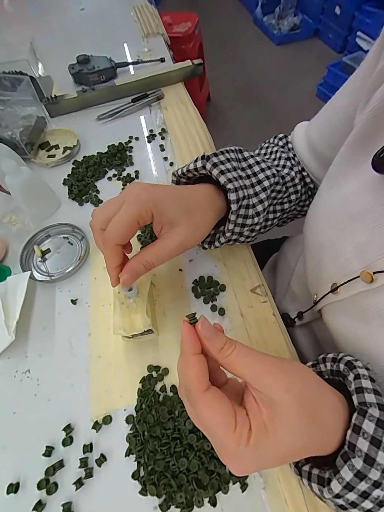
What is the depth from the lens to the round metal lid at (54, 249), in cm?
30.7
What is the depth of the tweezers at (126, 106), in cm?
44.6
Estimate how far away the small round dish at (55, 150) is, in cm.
40.2
